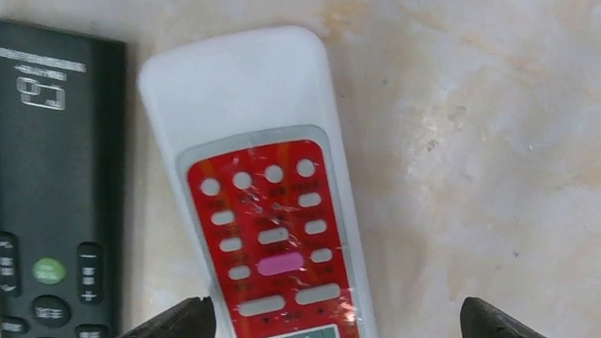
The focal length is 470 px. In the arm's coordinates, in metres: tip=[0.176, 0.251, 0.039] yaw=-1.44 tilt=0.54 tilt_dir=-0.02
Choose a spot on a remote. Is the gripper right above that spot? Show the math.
Remote: at (50, 73)
Spot straight below the gripper: (331, 296)
Error right in the image ≈ -0.076 m
Error up in the image ≈ 0.068 m
Image right, in the arm's axes = (cos(yaw), sin(yaw)) = (cos(-1.44), sin(-1.44)) = (0.130, -0.991)
Image up, in the arm's axes = (-sin(yaw), cos(yaw)) = (0.991, 0.130)
Move = error right · image right + error up · image up = -0.076 · (0.130, -0.991) + 0.068 · (0.991, 0.130) = (0.058, 0.084) m
New position = tip + move = (0.176, 0.251) + (0.058, 0.084) = (0.234, 0.335) m
Distance to move = √(0.058² + 0.084²) = 0.102 m
Lined up (within 0.02 m)? 0.102 ≥ 0.02, so no
